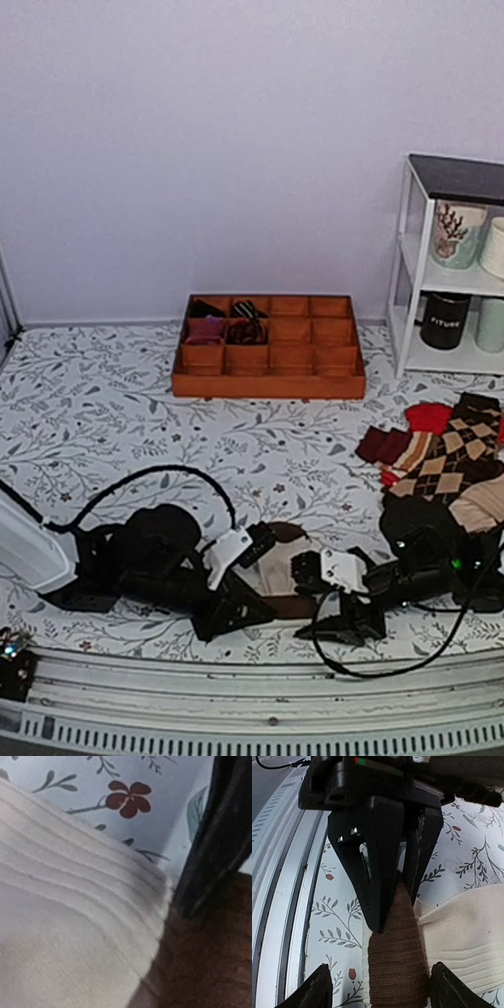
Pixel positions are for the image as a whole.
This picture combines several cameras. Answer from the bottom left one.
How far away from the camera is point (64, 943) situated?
0.103 metres

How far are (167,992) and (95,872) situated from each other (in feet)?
0.142

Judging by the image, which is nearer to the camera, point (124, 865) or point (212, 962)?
point (212, 962)

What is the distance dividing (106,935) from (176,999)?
29mm

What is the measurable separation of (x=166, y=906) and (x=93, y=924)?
0.025 meters

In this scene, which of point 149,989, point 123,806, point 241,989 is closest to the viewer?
point 241,989

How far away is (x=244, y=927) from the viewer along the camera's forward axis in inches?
3.61

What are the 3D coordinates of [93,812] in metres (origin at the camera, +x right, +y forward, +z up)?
(-0.012, 0.134, 0.024)

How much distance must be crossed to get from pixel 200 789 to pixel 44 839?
0.227 feet

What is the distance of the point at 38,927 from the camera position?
10.3 centimetres

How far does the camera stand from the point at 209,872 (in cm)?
7.9

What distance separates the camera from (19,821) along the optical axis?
0.117 metres

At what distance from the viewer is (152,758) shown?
0.152 meters

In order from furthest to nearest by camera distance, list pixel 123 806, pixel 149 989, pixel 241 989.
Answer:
pixel 123 806 > pixel 149 989 > pixel 241 989

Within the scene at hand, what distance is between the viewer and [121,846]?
0.129 m

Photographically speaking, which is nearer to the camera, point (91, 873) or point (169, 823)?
point (91, 873)

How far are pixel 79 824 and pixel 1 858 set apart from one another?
0.095 ft

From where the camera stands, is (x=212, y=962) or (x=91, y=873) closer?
(x=212, y=962)

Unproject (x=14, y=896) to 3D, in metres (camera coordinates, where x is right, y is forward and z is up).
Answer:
(-0.031, 0.105, -0.004)

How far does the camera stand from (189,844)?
13.9cm

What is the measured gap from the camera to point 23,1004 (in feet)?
0.310

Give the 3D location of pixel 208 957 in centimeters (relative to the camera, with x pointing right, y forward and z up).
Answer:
(1.9, 8.9, -1.8)

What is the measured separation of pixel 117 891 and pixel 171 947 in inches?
0.92
